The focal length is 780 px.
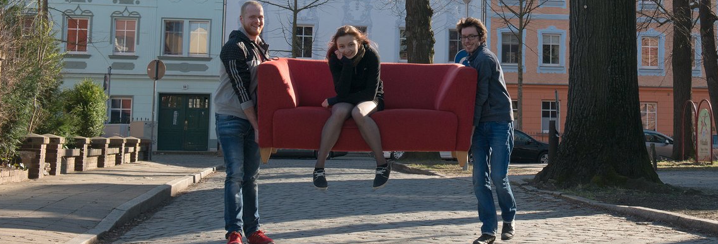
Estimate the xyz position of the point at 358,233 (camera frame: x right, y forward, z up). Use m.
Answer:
(-0.01, 6.92, -0.99)

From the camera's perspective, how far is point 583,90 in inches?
447

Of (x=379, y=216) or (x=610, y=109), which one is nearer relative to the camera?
(x=379, y=216)

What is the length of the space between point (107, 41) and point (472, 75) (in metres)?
31.5

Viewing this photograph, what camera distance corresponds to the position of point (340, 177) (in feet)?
51.6

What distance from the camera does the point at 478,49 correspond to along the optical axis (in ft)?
20.6

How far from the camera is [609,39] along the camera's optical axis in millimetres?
11249

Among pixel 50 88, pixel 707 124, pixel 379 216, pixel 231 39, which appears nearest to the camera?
pixel 231 39

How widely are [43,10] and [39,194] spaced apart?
12.1m

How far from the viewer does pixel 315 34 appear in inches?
1430

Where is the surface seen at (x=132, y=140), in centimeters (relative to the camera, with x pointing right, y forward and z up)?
(-585, 2015, -48)

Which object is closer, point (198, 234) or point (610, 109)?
point (198, 234)

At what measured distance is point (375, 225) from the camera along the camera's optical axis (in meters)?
7.53

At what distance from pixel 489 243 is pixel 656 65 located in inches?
1338

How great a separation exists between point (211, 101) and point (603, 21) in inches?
1020

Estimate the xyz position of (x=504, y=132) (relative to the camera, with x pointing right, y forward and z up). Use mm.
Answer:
(1151, 6174, -82)

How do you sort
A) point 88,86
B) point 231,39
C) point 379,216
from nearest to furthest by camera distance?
point 231,39 → point 379,216 → point 88,86

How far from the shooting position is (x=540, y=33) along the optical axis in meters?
37.0

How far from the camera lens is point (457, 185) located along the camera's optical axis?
13.2 metres

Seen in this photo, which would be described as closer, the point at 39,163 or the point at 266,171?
the point at 39,163

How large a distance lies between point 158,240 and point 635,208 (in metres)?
5.26

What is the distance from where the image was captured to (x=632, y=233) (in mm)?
7233

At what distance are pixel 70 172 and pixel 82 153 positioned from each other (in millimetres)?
727
